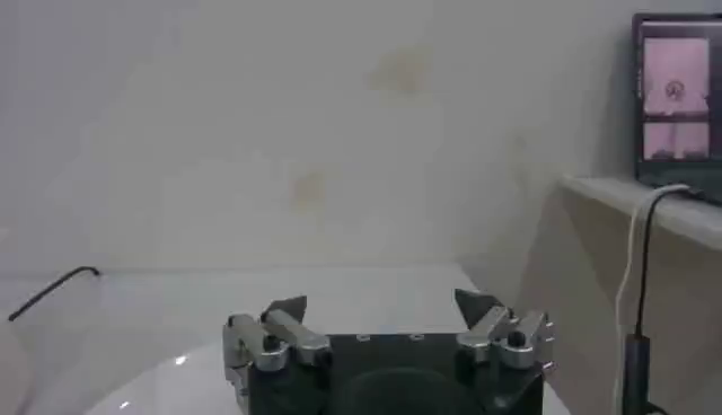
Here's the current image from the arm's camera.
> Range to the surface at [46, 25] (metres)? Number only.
0.506
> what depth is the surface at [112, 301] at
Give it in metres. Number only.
0.540
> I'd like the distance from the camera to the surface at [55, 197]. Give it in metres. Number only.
0.576
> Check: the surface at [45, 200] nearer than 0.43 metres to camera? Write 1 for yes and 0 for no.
0
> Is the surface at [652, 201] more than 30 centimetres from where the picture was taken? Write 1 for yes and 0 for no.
1
